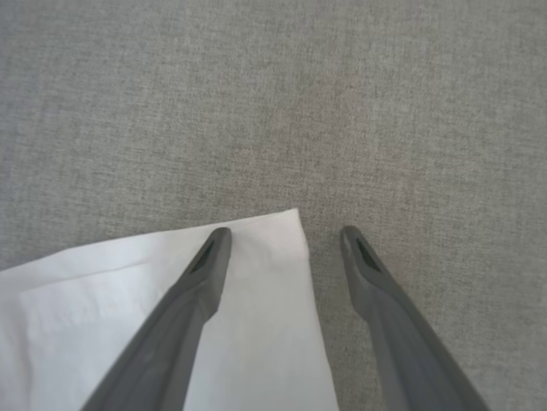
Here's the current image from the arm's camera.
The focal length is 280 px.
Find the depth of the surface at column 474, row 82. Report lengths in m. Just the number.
0.100

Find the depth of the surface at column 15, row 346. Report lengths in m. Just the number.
0.102

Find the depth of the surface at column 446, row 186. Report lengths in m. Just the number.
0.098

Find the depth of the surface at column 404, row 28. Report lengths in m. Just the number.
0.104

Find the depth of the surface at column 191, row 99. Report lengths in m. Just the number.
0.107

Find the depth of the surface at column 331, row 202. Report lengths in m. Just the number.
0.100

